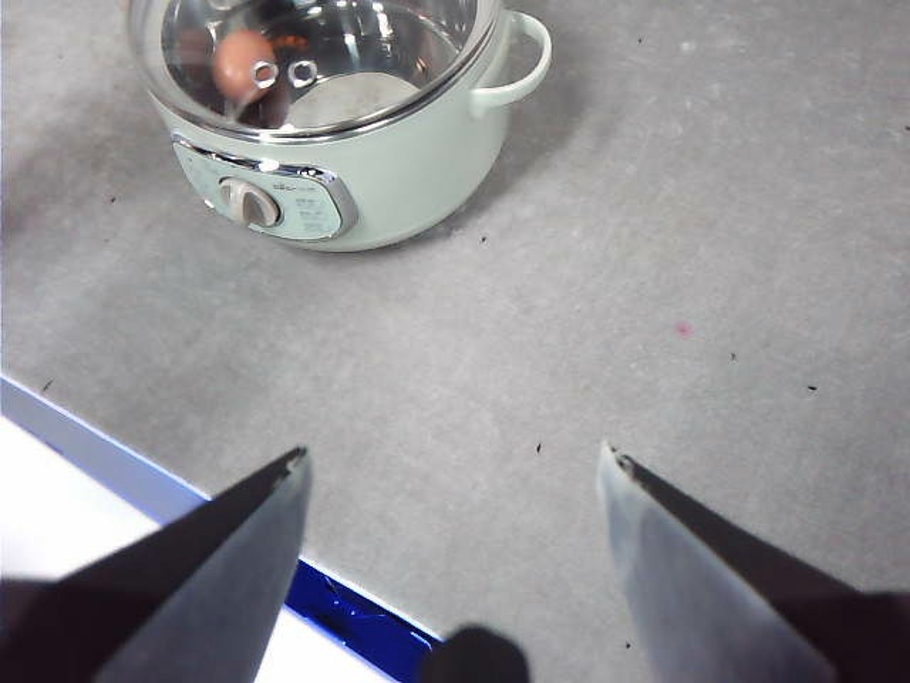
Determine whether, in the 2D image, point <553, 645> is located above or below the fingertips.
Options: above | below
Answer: below
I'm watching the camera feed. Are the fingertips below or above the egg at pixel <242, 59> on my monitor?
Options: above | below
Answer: below
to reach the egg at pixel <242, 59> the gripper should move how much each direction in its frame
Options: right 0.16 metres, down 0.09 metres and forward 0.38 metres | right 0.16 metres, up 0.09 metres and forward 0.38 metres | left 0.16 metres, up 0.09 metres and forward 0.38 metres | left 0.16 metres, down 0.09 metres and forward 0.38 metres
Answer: left 0.16 metres, up 0.09 metres and forward 0.38 metres
